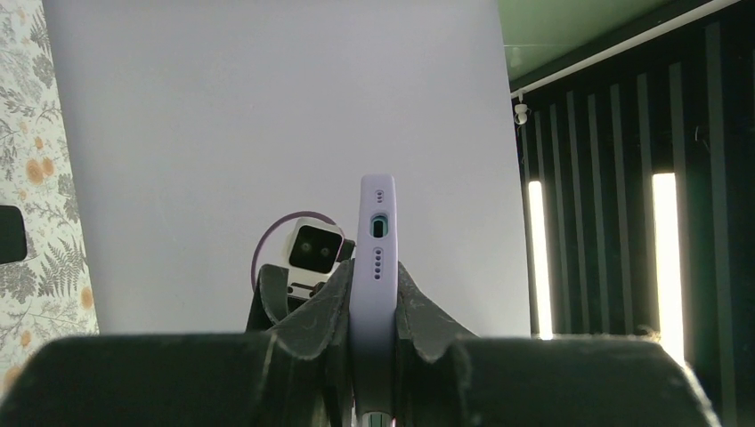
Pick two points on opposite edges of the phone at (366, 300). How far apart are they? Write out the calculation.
True size ≈ 1.2 cm
Edge pixels: (349, 300), (396, 301)
Size in pixels = √((396 − 349)² + (301 − 300)²) = 47 px
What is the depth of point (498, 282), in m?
0.94
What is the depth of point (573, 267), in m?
2.43
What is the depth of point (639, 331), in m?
2.04
